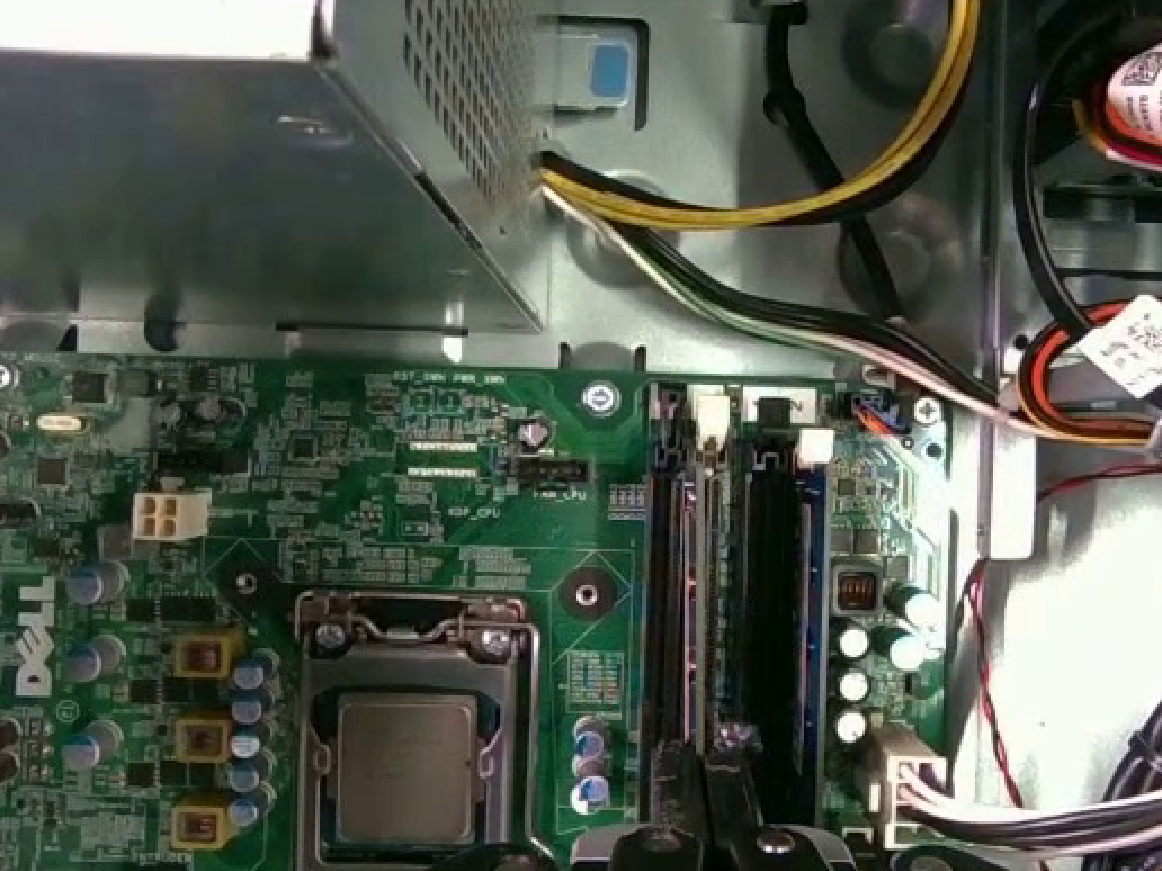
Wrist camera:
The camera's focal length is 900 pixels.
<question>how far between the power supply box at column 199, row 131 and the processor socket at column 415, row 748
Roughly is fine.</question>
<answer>about 15 cm</answer>
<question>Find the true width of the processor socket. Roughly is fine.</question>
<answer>about 3 cm</answer>
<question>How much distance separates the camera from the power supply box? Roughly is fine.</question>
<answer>about 7 cm</answer>
